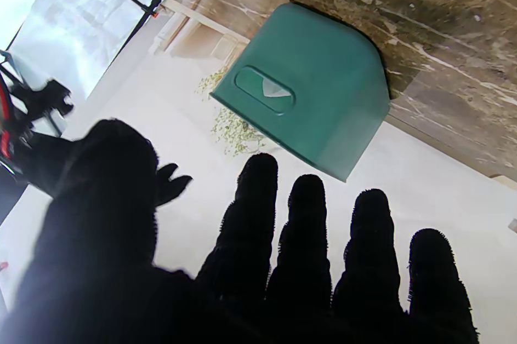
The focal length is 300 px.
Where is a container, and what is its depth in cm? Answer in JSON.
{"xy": [311, 86], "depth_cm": 30.8}
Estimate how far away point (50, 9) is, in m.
2.066
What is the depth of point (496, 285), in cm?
48.8
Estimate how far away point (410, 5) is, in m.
0.224
